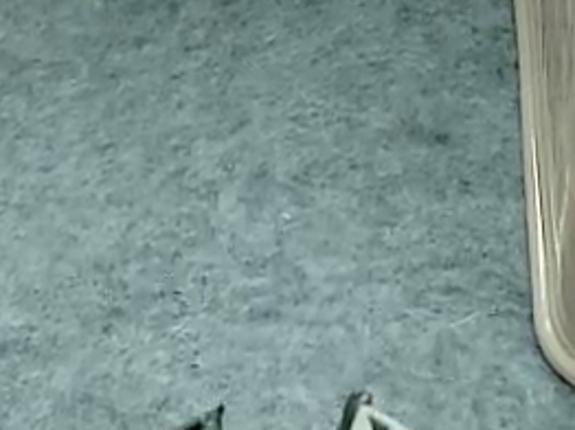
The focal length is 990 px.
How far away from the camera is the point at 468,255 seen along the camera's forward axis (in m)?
0.218

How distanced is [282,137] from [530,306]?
0.247ft

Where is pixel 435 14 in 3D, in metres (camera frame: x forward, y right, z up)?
(0.265, 0.039, 0.052)

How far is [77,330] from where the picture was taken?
0.221 metres

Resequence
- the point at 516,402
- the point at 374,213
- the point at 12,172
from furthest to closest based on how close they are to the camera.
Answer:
the point at 12,172, the point at 374,213, the point at 516,402

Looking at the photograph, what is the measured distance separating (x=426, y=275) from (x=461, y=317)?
0.013 m

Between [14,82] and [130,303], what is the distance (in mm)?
85

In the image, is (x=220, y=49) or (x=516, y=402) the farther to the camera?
(x=220, y=49)

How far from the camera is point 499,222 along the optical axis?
22.2 cm

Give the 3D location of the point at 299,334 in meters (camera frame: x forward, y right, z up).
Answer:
(0.212, 0.003, -0.026)

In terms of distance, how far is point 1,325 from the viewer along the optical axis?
0.225 metres

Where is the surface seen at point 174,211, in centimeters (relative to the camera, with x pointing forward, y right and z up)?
(23.7, -2.7, 0.1)

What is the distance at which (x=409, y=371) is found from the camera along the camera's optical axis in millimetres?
203

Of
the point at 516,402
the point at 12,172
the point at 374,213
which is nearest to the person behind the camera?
the point at 516,402

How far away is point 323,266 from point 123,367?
49 millimetres

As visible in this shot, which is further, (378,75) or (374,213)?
(378,75)

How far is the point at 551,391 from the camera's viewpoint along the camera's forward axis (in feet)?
0.643

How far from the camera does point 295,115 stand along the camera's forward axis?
0.251 m

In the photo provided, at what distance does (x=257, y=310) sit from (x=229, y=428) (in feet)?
0.095

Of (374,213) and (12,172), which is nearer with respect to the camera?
(374,213)

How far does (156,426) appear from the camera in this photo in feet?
0.667

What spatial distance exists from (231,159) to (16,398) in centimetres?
7.7

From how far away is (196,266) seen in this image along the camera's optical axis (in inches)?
8.93
